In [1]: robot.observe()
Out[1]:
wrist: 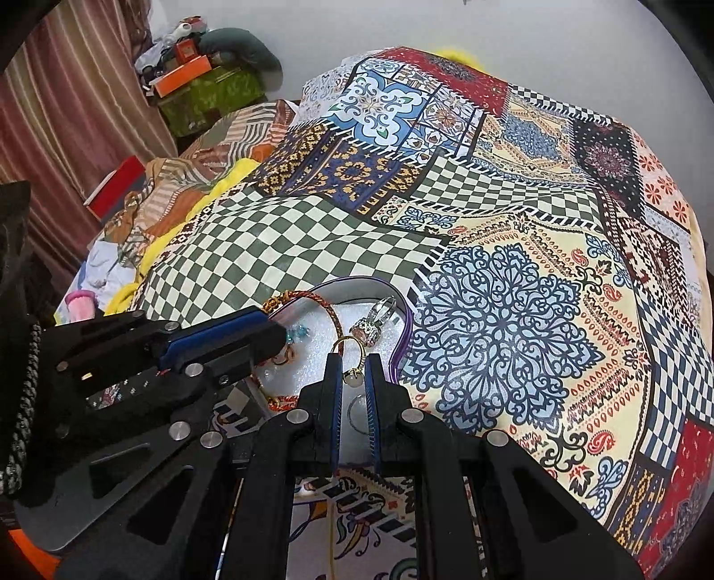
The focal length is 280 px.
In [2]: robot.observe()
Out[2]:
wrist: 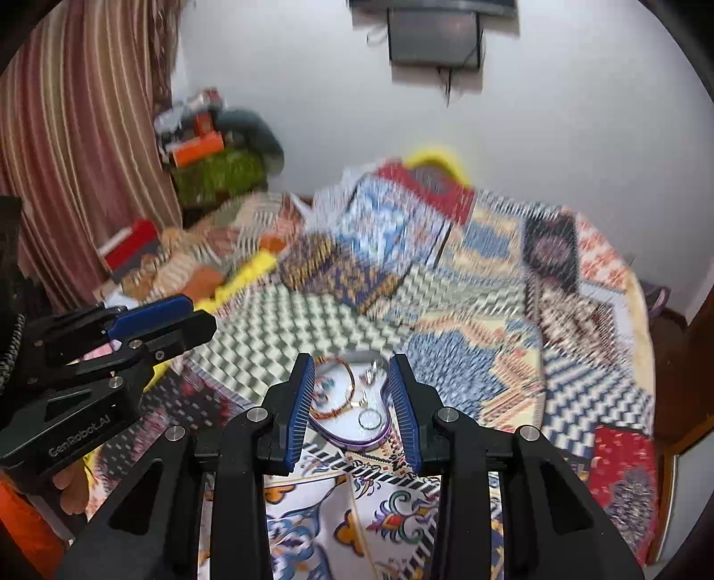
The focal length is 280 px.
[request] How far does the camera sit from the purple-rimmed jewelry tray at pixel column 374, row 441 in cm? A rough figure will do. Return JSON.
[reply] {"value_cm": 22}
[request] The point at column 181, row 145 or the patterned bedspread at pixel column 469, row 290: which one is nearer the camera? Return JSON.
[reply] {"value": "patterned bedspread at pixel column 469, row 290"}
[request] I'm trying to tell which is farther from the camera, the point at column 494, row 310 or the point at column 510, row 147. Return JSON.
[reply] {"value": "point at column 510, row 147"}
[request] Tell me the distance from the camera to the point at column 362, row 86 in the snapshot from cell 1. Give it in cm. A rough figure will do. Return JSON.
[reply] {"value_cm": 31}
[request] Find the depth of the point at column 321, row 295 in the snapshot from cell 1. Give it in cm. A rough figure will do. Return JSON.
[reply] {"value_cm": 16}
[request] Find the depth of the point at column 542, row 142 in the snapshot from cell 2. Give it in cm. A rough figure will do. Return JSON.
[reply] {"value_cm": 86}
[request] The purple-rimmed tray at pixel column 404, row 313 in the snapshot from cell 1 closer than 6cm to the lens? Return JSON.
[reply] {"value": false}
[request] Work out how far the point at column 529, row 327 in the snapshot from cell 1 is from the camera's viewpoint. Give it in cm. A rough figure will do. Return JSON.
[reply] {"value_cm": 14}
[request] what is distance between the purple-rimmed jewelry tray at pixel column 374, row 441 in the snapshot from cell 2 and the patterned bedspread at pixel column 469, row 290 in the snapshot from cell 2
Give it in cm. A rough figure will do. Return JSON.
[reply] {"value_cm": 29}
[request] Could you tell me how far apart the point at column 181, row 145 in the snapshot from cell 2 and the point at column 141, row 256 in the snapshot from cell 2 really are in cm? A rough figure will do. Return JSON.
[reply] {"value_cm": 74}
